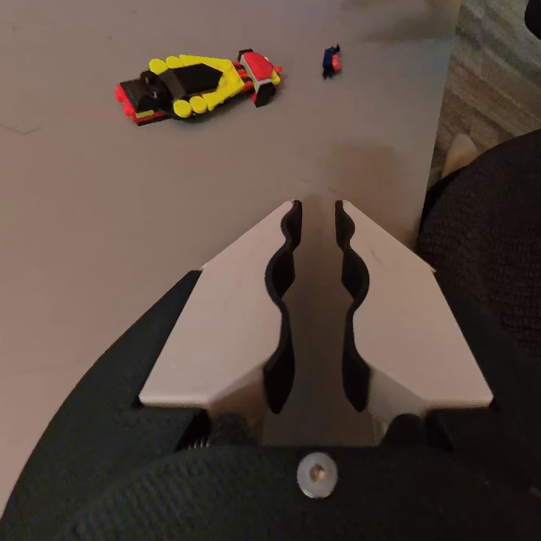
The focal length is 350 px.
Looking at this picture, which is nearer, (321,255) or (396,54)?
(321,255)

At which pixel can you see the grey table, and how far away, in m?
(45, 228), 0.153 m

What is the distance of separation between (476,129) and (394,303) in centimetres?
169.9

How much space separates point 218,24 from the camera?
0.669ft

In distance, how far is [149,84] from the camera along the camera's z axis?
0.536 feet

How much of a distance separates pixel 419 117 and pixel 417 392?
0.784 ft

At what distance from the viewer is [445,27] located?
0.923ft

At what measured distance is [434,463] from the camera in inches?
2.01

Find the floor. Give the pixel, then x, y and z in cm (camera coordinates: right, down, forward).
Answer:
(500,77), at (119.4, -100.6, 154.4)

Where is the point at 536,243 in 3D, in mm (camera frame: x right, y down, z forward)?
(146, -15, 168)

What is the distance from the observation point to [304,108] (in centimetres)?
20.7

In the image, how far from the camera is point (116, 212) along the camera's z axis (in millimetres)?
162

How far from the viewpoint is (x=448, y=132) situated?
4.304ft

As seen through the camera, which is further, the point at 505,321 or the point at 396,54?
the point at 396,54

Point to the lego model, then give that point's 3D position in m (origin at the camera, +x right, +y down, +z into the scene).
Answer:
(197, 88), at (-0.034, -0.089, 0.168)

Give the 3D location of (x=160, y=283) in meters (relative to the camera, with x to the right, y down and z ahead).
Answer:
(-0.045, 0.004, 0.160)

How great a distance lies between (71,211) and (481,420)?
0.533ft

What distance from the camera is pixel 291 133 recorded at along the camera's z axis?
0.200 meters

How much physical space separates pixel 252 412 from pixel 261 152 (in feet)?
0.493

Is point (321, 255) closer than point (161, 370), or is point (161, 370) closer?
point (161, 370)
